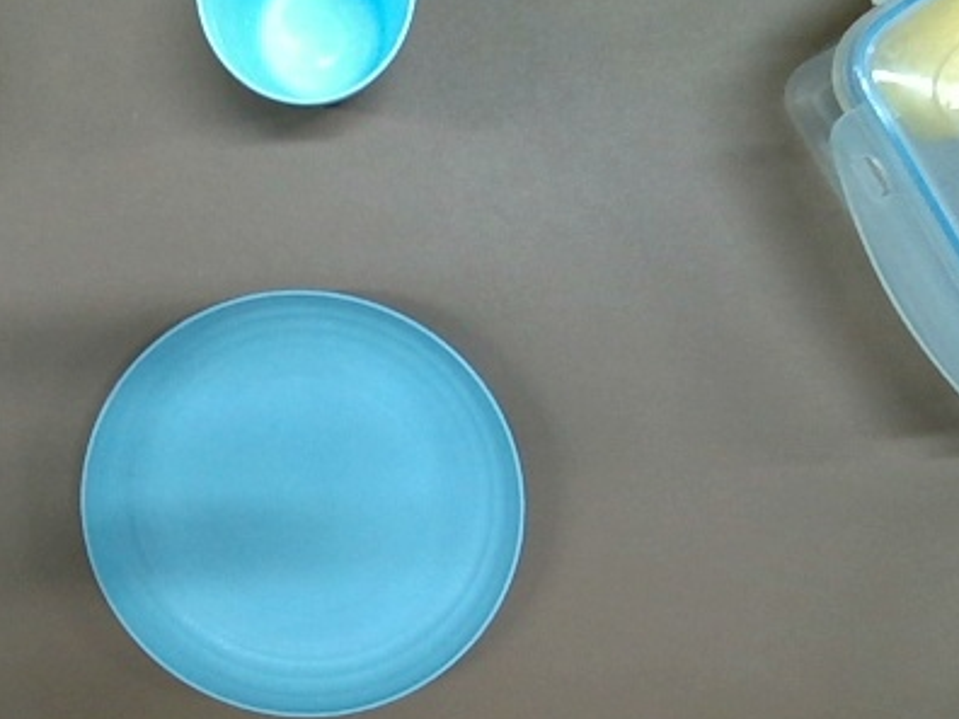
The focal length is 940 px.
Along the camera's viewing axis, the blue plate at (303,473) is 439 mm out.
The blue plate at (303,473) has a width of 202 mm.
